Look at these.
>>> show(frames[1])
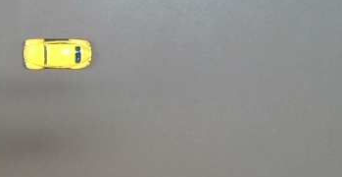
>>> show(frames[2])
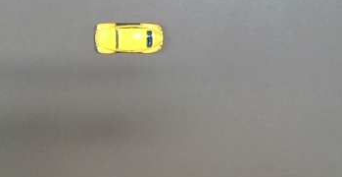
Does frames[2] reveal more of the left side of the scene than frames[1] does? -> yes
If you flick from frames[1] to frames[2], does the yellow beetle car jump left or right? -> right
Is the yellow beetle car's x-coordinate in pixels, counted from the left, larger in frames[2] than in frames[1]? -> yes
